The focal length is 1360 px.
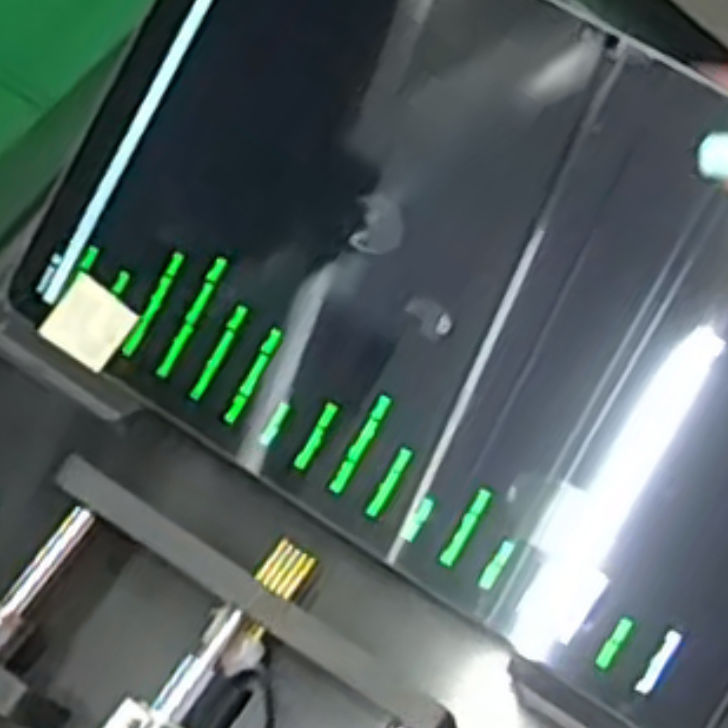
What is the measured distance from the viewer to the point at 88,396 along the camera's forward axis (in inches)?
17.19

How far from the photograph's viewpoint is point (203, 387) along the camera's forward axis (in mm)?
423

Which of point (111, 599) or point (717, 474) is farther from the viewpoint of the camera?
point (111, 599)

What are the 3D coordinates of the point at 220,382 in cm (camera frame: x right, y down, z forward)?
(-4.3, 0.5, 42.3)

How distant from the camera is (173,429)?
43.6cm

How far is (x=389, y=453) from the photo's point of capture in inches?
15.92

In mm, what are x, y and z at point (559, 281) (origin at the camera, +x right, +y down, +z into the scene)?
(56, -23, 382)

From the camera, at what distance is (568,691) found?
1.268 ft

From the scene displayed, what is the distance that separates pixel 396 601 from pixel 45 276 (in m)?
0.152

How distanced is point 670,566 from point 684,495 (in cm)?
2.0

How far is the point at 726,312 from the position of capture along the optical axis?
1.200 ft

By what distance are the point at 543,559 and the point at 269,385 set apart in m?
0.099

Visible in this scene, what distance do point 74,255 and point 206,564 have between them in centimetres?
11.5

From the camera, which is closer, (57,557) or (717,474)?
(717,474)

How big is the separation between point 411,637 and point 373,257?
0.116 meters

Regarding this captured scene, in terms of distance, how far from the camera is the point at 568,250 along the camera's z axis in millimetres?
381

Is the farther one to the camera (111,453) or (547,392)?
(111,453)

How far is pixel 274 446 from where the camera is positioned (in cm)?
41.7

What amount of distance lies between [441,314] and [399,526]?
0.208ft

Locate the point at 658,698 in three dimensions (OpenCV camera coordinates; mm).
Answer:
(82, 93, 377)

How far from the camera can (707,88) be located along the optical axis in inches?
14.36
